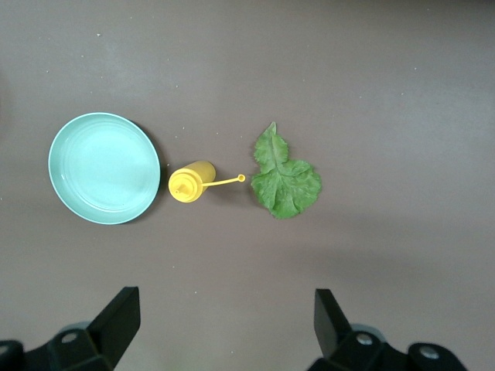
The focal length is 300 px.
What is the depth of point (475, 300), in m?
0.576
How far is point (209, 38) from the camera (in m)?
0.502
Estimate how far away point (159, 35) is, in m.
0.503
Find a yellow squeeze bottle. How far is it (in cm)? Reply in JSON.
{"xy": [189, 181], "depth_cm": 39.4}
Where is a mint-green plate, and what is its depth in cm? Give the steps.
Location: (104, 165)
Edges: (49, 168), (159, 168)
Span in the image = 159 - 49 = 110 px
Actual span: about 19.6 cm
Distance from the camera = focal length * actual span / span in the image = 300 * 19.6 / 110 = 53.5 cm
